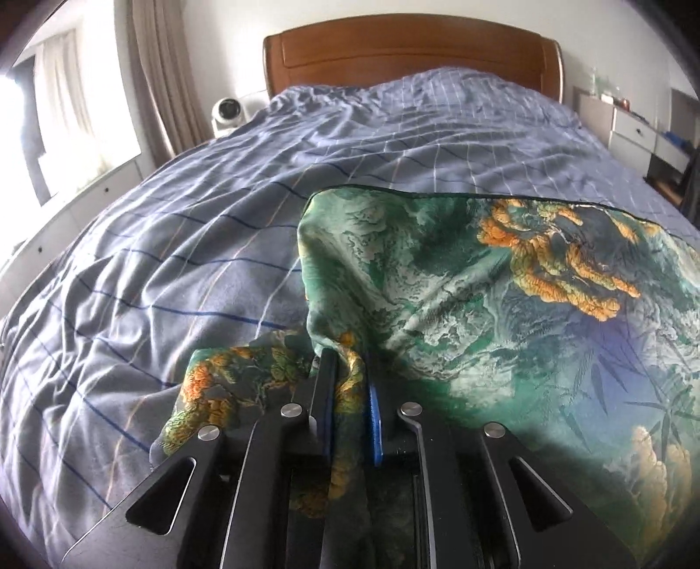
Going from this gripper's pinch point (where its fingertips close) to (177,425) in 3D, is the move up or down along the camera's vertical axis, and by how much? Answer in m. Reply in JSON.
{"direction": "down", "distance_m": 0.019}

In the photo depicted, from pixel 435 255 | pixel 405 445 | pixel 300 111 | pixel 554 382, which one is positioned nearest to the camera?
pixel 405 445

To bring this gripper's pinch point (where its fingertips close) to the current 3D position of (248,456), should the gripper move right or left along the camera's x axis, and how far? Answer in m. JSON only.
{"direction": "left", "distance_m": 0.025}

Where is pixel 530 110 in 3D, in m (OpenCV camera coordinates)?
(0.757, -0.743, 0.744)

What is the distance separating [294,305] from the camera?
159 millimetres

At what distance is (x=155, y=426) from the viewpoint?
10.0 centimetres

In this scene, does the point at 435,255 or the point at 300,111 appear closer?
the point at 435,255

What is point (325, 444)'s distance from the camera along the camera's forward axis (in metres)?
0.067

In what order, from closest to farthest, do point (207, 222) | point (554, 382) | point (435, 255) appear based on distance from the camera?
point (554, 382) < point (435, 255) < point (207, 222)

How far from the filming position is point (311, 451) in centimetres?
6.4

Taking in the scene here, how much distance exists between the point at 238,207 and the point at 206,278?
7.2 cm

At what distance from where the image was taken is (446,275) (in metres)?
0.145

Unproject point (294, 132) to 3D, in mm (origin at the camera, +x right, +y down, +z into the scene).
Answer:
(-134, -395, 588)

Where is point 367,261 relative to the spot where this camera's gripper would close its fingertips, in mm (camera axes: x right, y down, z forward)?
(11, -50, 14)

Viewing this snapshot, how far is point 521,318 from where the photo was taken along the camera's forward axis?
122mm

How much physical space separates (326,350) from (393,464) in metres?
0.057

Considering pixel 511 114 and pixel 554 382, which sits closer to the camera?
pixel 554 382

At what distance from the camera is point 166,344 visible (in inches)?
5.58

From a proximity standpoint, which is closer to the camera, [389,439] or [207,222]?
[389,439]

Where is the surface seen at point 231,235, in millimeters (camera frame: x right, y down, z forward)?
(-92, -43, 198)

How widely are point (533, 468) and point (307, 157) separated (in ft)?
1.336

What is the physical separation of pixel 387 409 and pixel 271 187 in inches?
8.34

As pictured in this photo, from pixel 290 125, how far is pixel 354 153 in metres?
0.524

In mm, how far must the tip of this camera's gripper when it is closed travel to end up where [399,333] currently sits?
29

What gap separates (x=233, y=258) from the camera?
0.184 m

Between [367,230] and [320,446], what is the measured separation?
0.115 m

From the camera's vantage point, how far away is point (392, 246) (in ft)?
0.493
